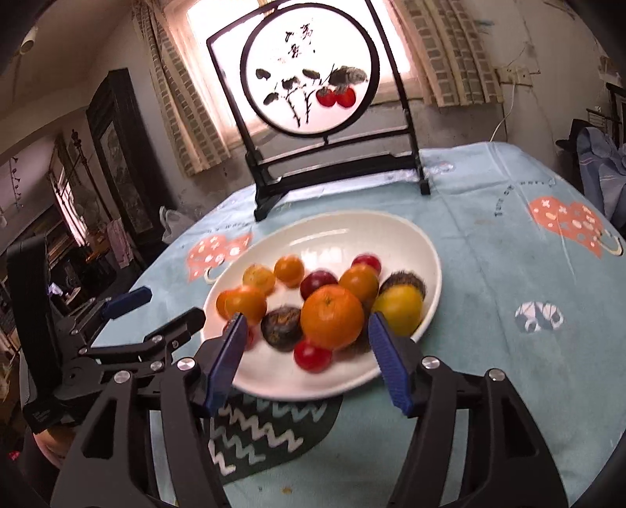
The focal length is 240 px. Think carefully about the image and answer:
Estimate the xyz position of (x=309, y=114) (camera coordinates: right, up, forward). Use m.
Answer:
(-0.002, 0.281, 0.421)

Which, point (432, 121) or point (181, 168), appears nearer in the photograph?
point (432, 121)

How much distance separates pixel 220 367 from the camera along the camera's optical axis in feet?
0.265

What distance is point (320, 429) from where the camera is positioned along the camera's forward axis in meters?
0.143

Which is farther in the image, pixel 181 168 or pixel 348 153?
pixel 181 168

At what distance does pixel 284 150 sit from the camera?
1.119 m

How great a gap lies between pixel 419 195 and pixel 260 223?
307 mm

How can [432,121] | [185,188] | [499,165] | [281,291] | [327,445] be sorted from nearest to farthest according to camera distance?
1. [327,445]
2. [281,291]
3. [499,165]
4. [432,121]
5. [185,188]

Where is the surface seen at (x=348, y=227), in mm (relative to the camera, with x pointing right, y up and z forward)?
(51, 38, 319)

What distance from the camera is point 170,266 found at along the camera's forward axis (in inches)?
17.47

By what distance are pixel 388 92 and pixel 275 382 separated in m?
1.070

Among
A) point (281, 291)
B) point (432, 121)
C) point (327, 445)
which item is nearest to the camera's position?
point (327, 445)

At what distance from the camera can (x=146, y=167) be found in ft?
4.196

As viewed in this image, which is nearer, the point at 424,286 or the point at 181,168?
the point at 424,286

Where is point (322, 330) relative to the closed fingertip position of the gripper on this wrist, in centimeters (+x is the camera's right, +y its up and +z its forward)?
(0.7, -1.4, 2.6)

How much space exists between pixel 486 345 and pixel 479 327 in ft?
0.060

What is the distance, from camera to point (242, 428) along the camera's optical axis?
6.12 inches

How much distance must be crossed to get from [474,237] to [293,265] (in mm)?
219

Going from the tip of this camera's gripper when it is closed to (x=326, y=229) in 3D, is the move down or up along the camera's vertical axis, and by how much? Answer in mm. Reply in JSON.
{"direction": "up", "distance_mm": 72}

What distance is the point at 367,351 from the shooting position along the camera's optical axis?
7.04 inches

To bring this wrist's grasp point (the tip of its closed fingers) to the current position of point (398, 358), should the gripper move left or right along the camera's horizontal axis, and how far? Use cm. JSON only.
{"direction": "right", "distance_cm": 3.2}

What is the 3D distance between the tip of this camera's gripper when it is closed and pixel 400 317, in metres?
0.065

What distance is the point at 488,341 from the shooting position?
0.140m

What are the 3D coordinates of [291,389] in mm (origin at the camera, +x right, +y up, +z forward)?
(-14, -103, 164)

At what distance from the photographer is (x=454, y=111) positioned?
2.436 ft

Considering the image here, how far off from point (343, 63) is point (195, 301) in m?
0.471

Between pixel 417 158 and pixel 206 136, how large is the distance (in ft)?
3.598
